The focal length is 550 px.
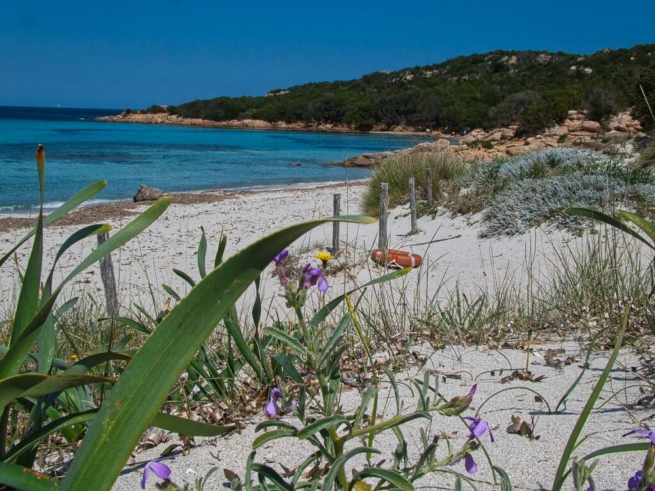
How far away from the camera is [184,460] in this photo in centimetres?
143

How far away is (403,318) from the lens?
2590 mm

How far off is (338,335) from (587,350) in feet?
4.46

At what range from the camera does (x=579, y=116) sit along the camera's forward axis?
3095 cm

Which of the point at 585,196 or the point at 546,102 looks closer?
the point at 585,196

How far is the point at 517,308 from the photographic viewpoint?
293 cm

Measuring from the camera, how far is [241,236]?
11.4 metres

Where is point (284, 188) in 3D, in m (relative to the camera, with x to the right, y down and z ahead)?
(-1.63, -2.16, 20.84)

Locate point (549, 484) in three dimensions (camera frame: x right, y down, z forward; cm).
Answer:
(47, 50, 116)

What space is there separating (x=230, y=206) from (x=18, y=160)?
1673 centimetres

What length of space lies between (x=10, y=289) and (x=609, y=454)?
23.5ft

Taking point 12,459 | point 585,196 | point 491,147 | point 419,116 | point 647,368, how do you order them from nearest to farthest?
point 12,459
point 647,368
point 585,196
point 491,147
point 419,116

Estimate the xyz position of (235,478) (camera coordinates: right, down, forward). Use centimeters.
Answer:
(-20, 50, 118)

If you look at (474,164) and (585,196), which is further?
(474,164)

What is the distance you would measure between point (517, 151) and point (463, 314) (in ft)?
64.0

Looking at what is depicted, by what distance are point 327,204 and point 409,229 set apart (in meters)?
5.73

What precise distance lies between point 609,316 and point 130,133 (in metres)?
57.2

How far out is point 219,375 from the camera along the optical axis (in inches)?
74.2

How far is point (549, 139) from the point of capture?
79.4ft

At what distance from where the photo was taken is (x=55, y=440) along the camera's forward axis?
1653 millimetres

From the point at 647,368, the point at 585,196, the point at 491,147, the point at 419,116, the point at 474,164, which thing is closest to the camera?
the point at 647,368

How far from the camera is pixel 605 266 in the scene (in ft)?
9.73
